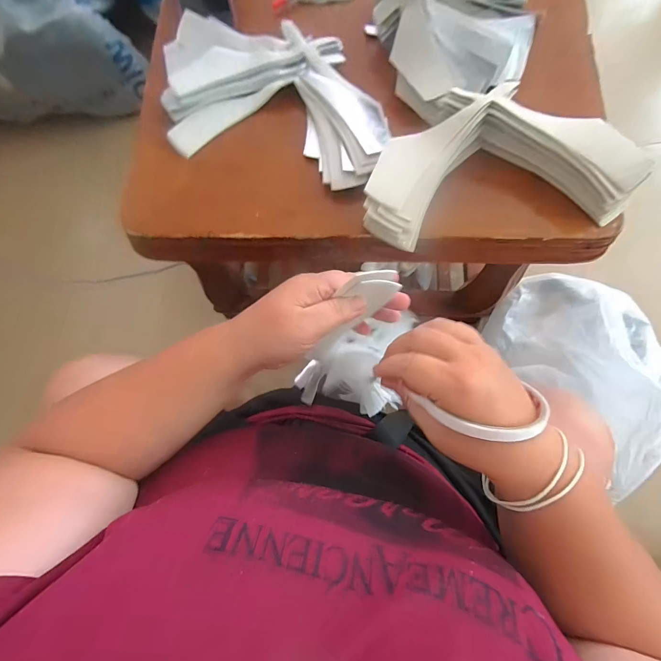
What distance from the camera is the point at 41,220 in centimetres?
111.9

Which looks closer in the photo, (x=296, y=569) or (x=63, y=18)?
(x=296, y=569)

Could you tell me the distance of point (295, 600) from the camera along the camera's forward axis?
0.17 meters

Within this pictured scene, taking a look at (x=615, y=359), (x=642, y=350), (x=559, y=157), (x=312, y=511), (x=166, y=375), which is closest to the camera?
(x=312, y=511)

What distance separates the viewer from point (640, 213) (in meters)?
1.06

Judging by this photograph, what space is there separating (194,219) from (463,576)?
436 millimetres

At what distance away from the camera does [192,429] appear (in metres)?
0.30

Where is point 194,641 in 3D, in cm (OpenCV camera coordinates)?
(-6.0, 13.6, 15.0)

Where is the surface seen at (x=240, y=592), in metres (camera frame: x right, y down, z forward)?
(-0.044, 0.128, 0.168)

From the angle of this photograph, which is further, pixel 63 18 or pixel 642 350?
pixel 63 18

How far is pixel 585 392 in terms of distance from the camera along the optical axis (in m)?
0.63

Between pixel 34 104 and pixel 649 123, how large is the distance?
1.80 m

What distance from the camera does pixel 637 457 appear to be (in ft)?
1.70

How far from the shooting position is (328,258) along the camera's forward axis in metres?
0.46

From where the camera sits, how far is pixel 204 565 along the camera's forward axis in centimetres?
17.5

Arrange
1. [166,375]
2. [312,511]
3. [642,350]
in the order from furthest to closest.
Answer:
[642,350] > [166,375] > [312,511]

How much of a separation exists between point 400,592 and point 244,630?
82 mm

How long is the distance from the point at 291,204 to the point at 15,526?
1.254 feet

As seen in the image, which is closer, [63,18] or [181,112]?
[181,112]

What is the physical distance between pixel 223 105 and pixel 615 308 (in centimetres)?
73.9

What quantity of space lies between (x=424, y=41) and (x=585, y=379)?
1.949ft

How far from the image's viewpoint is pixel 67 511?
0.21 metres

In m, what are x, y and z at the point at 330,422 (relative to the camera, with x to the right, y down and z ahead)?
(0.000, 0.100, 0.376)
